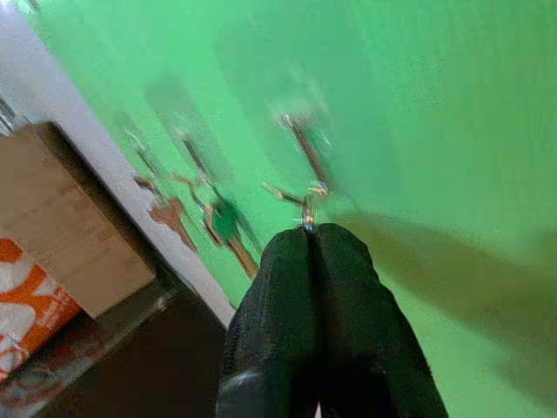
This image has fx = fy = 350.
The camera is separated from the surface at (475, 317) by 9.0 cm.
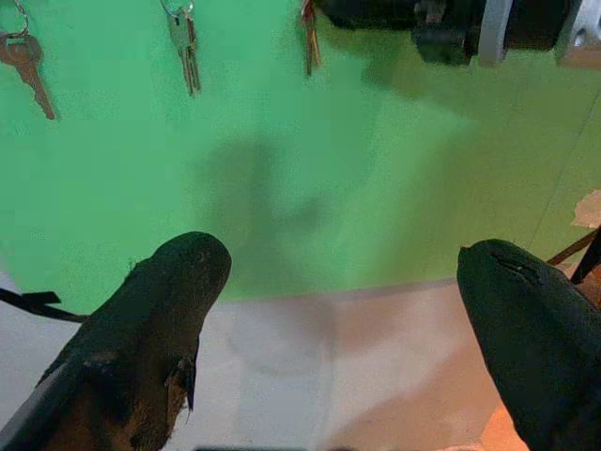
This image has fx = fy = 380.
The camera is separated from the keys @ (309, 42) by 25.5 cm.
